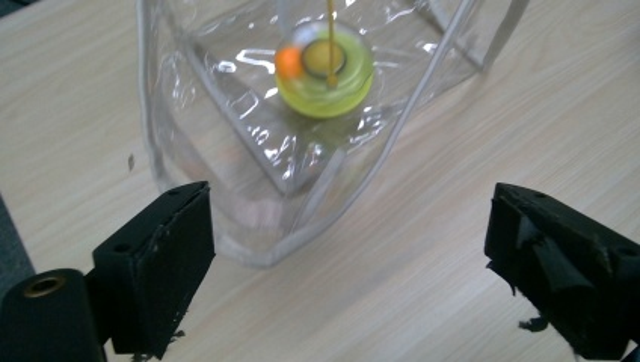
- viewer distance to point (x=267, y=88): 13 inches
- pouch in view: yes
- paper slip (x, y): no paper slip visible
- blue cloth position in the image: not in view
